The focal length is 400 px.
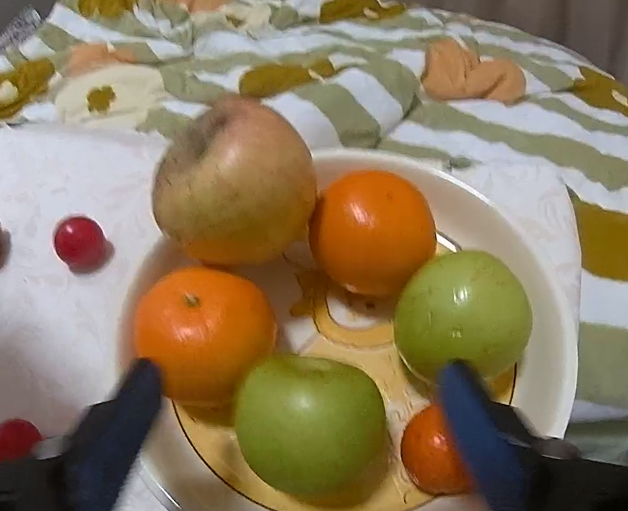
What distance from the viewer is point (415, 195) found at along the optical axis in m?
0.171

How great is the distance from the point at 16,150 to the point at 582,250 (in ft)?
1.916

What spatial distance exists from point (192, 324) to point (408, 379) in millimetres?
94

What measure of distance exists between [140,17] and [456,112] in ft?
2.689

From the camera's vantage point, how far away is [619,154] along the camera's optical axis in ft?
1.706

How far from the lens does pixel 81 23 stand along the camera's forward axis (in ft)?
2.885

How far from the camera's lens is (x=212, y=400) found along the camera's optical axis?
0.140 meters

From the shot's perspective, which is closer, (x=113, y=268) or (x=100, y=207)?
(x=113, y=268)

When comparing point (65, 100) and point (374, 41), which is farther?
point (374, 41)

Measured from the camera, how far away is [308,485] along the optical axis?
10.8 centimetres

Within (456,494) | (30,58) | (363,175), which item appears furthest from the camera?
(30,58)

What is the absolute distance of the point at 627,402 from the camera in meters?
0.276

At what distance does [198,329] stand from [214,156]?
0.204 ft

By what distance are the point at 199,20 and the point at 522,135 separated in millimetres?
777

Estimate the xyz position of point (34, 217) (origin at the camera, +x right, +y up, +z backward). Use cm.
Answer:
(-21.3, 2.9, -25.3)

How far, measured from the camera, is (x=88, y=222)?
21.1 cm

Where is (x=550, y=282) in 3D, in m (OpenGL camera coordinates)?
(0.106, -0.012, -0.159)

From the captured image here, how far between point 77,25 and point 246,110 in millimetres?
1159

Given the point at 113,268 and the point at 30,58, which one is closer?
the point at 113,268

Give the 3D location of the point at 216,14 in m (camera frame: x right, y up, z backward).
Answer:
(-0.240, 0.612, -0.868)

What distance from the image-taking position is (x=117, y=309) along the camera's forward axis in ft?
0.525

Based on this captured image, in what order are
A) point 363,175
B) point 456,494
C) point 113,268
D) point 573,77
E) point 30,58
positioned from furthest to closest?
1. point 30,58
2. point 573,77
3. point 113,268
4. point 363,175
5. point 456,494

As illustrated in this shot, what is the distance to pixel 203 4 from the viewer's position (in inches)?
35.63
